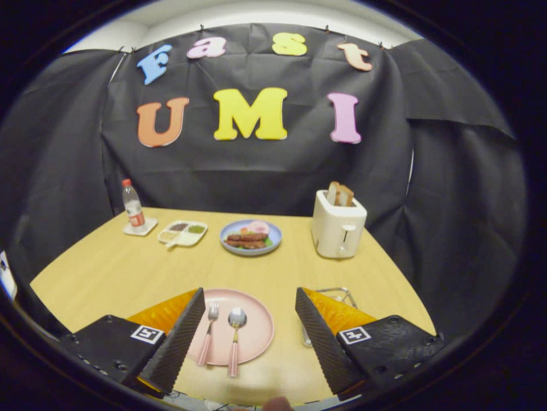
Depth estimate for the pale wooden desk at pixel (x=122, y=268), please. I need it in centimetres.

34.7

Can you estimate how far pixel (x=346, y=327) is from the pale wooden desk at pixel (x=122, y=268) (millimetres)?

545

